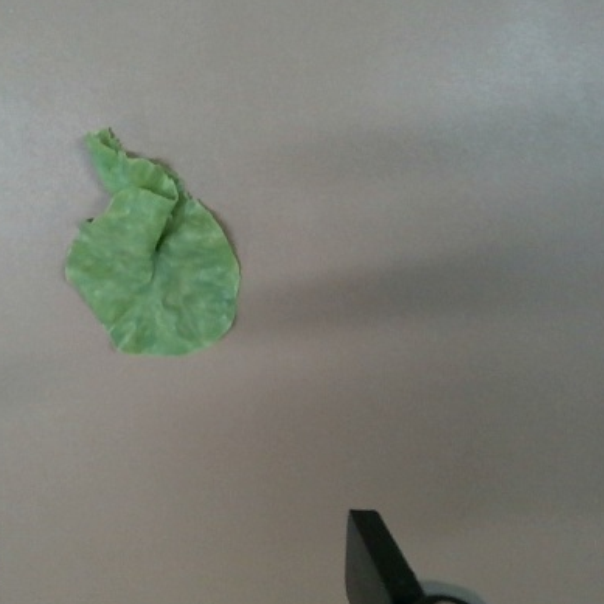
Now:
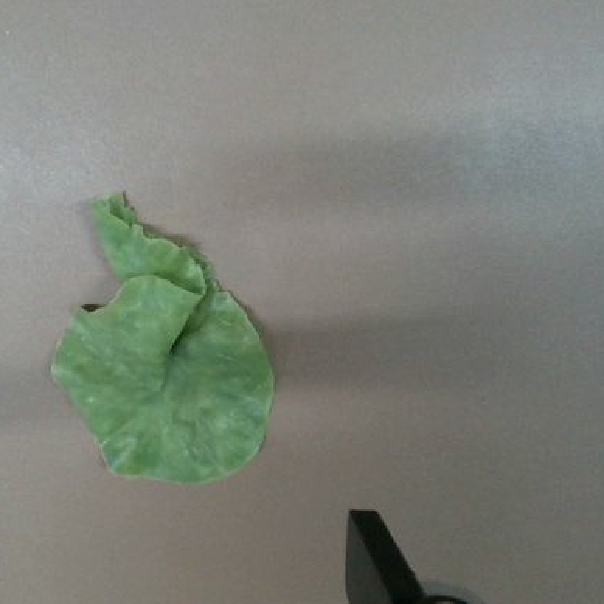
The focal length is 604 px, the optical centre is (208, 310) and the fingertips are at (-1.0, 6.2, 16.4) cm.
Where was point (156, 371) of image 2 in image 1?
[145, 265]
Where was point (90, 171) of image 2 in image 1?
[83, 114]
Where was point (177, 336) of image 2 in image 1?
[160, 236]
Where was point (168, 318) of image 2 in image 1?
[151, 221]
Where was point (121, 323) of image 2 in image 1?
[115, 227]
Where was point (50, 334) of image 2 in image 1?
[62, 244]
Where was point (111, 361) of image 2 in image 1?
[110, 261]
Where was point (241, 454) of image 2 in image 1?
[218, 328]
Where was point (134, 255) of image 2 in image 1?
[121, 175]
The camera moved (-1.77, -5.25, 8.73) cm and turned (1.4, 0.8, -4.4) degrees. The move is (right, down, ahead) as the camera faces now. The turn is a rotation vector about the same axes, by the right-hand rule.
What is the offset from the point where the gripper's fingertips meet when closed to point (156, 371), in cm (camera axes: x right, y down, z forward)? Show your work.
Same point in image 1: (145, 265)
Lens distortion: small
Corrected for the turn = (145, 265) rotated by (-1.4, -0.8, 4.4) degrees = (140, 275)
Shift in y = 275 - 371 = -96 px
Pixels from centre = 275 - 310 = -35 px
Depth = (focal length * move down - pixels from centre * move ahead) / shift = (604 * (-5.25) - (-35) * 8.73) / (-96) = (-3171 - (-305.55)) / (-96) = -2865.45 / (-96) = 29.8 cm
Right of the camera = (x - centre x) * depth / focal length = (156 - 208) * 29.8 / 604 = -2.6 cm
Down from the camera = (y - centre y) * depth / focal length = (371 - 310) * 29.8 / 604 = 3.0 cm
From the fingertips = (right, down, depth) - fingertips = (-2.6, 3.0, 29.8) - (-1.0, 6.2, 16.4) = (-1.6, -3.2, 13.4) cm
Would the fingertips close on that exact spot? no
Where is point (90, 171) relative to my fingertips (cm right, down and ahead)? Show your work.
Same point in image 1: (83, 114)
Lens distortion: small
Corrected for the turn = (83, 114) rotated by (-1.4, -0.8, 4.4) degrees = (90, 120)
Shift in y = 120 - 171 = -51 px
Pixels from centre = 120 - 310 = -190 px
Depth = (focal length * move down - pixels from centre * move ahead) / shift = (604 * (-5.25) - (-190) * 8.73) / (-51) = (-3171 - (-1658.7)) / (-51) = -1512.3 / (-51) = 29.7 cm
Right of the camera = (x - centre x) * depth / focal length = (90 - 208) * 29.7 / 604 = -5.8 cm
Down from the camera = (y - centre y) * depth / focal length = (171 - 310) * 29.7 / 604 = -6.8 cm
From the fingertips = (right, down, depth) - fingertips = (-5.8, -6.8, 29.7) - (-1.0, 6.2, 16.4) = (-4.8, -13.0, 13.3) cm
Would the fingertips close on that exact spot? no
